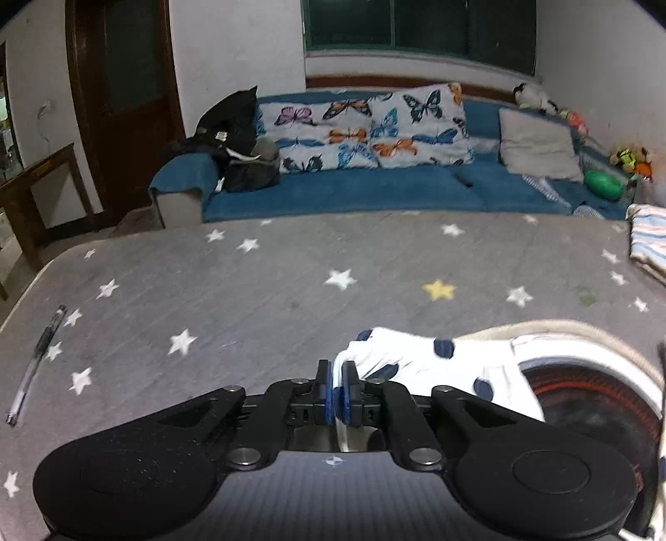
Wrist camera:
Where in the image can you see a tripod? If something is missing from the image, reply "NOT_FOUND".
NOT_FOUND
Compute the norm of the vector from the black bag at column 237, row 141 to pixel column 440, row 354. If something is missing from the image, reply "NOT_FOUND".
About 53.7 in.
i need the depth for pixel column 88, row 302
About 9.8 in.
